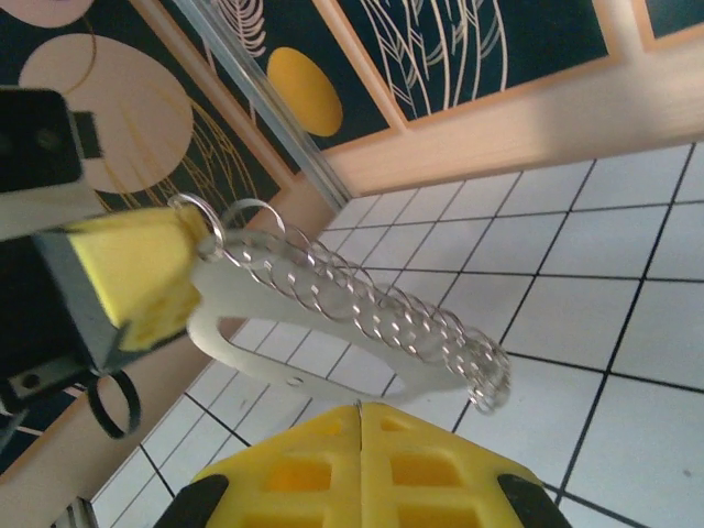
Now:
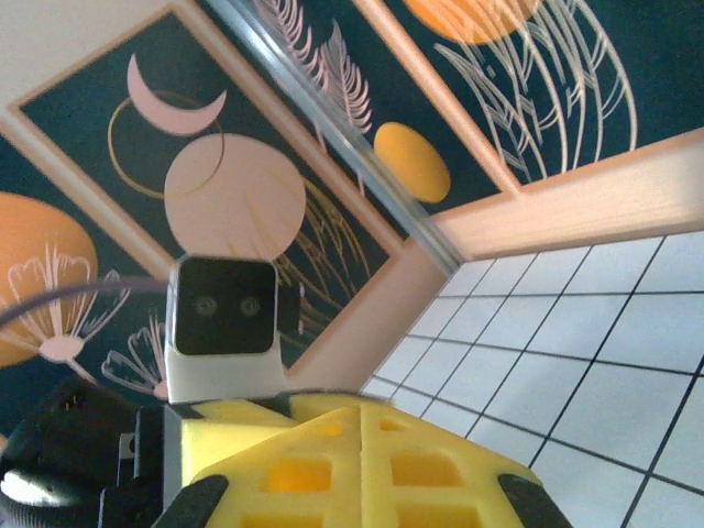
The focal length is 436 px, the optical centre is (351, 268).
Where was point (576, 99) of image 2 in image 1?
[460, 37]
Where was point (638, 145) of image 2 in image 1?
[507, 86]
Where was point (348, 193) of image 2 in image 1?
[239, 120]
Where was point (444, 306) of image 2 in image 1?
[332, 237]
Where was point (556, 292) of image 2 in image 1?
[432, 219]
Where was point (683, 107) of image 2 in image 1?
[543, 52]
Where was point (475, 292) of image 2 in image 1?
[361, 223]
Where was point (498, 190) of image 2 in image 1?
[387, 125]
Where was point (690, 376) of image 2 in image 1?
[531, 277]
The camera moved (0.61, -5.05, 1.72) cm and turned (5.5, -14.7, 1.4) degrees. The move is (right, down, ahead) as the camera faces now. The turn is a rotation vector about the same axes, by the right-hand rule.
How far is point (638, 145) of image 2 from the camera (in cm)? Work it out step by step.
Match in image 1: (507, 86)
Lens distortion: small
With the camera's turn undone = (507, 86) rotated by (-5.5, 14.7, -1.4) degrees = (635, 107)
Disparity in y = 107 − 145 = -38 px
Pixels from centre = 107 − 268 = -161 px
Depth = (focal length × move down − pixels from centre × move ahead) ÷ disparity = (436 × (-5.05) − (-161) × 1.72) ÷ (-38) = (-2201.8 − (-276.92)) ÷ (-38) = -1924.88 ÷ (-38) = 50.7 cm
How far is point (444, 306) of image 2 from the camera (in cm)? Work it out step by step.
Match in image 1: (332, 237)
Lens distortion: small
With the camera's turn undone = (332, 237) rotated by (-5.5, 14.7, -1.4) degrees = (445, 278)
Disparity in y = 278 − 306 = -28 px
Pixels from centre = 278 − 268 = 10 px
Depth = (focal length × move down − pixels from centre × move ahead) ÷ disparity = (436 × (-5.05) − 10 × 1.72) ÷ (-28) = (-2201.8 − 17.2) ÷ (-28) = -2219 ÷ (-28) = 79.2 cm
